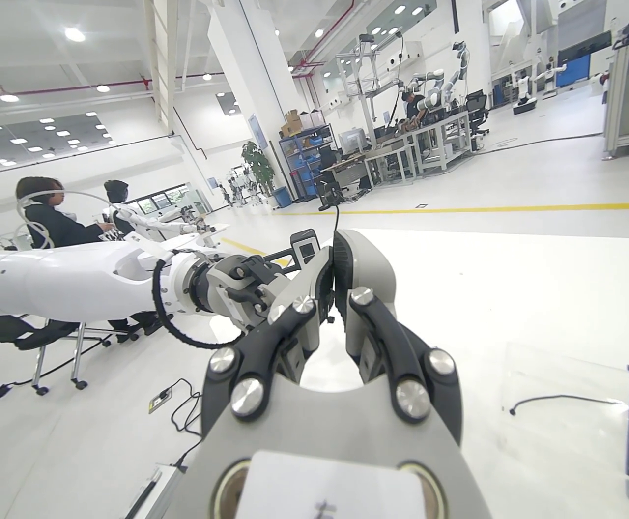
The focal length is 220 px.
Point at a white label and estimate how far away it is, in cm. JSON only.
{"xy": [282, 485], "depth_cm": 4.4}
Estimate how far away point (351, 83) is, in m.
3.843
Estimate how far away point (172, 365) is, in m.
1.571
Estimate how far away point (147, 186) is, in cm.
568.3
